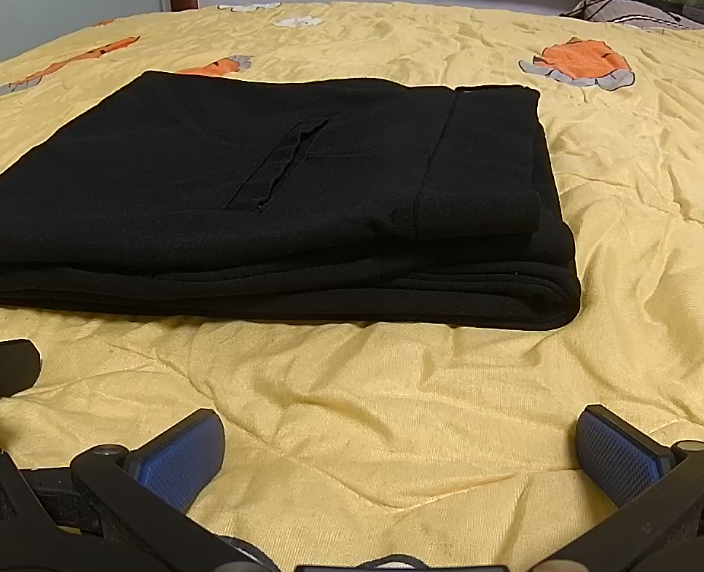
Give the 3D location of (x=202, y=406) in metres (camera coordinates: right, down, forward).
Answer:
(-0.045, 0.035, 0.154)

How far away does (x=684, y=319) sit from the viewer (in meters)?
0.155

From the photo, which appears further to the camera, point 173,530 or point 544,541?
point 544,541

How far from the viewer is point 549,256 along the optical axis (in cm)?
16.7

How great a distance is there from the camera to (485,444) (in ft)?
0.433

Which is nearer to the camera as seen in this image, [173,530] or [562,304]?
[173,530]

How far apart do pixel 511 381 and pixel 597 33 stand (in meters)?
0.458

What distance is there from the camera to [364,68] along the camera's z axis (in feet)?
1.167

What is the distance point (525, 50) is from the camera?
388 millimetres

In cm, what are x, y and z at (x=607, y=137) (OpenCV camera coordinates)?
(12.9, -7.7, 25.0)

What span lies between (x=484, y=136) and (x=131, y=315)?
0.496 feet

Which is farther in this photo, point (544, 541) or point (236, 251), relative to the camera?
point (236, 251)

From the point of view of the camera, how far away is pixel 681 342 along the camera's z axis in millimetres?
148

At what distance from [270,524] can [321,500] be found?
0.013 m

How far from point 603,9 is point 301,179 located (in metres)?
1.083

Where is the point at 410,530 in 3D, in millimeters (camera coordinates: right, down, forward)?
(12, 55, 113)

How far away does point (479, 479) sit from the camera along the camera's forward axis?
12.3 cm

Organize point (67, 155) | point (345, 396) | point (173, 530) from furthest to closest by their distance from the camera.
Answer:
point (67, 155)
point (345, 396)
point (173, 530)

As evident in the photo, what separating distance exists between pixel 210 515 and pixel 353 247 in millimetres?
94

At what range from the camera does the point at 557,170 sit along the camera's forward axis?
0.739ft

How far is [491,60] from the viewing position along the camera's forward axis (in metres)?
0.364

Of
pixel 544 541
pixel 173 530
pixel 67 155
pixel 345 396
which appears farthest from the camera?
pixel 67 155

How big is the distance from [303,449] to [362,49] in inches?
13.96
